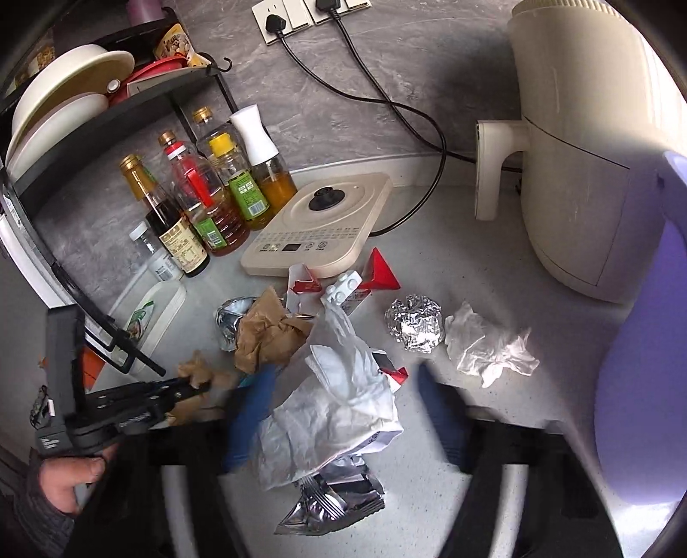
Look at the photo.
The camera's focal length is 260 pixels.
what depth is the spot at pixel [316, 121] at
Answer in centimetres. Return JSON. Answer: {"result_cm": 36.7}
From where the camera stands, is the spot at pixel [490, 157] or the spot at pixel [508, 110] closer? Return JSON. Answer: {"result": "spot at pixel [490, 157]"}
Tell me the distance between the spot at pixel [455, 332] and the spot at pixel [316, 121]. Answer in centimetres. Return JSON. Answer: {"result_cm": 38.4}
